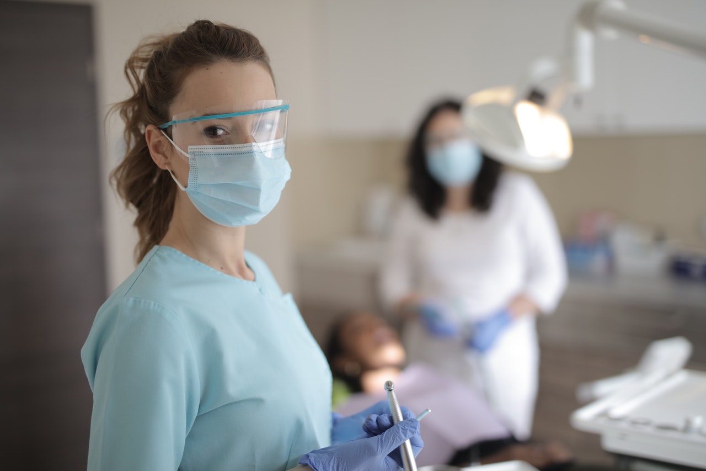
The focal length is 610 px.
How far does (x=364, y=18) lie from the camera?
365 centimetres

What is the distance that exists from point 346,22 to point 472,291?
7.00ft

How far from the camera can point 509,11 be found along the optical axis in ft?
10.2

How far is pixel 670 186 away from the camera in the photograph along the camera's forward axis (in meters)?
3.10

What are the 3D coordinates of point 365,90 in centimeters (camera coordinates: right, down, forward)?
(8, -88, 369)

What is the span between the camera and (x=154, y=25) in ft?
4.54

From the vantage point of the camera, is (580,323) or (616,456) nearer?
(616,456)

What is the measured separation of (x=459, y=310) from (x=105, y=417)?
1.65m

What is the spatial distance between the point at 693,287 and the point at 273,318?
7.83 ft

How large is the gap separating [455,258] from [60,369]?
1776mm

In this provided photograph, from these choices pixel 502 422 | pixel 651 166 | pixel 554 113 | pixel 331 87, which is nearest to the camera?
pixel 554 113

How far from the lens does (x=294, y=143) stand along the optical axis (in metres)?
3.85

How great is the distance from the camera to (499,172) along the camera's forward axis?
7.92ft

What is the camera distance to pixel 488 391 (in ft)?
7.47

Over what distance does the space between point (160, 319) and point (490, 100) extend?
3.39 ft

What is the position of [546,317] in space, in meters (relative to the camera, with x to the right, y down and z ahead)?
(0.94, 0.40, 2.96)

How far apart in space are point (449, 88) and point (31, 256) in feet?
7.39

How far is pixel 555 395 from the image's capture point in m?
2.98

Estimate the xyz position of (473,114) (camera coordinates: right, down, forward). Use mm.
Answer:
(282, -283, 1426)

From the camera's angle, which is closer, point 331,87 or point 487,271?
point 487,271

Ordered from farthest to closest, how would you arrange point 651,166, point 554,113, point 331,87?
point 331,87 → point 651,166 → point 554,113

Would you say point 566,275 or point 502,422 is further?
point 566,275

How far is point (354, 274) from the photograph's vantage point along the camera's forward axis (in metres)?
3.59
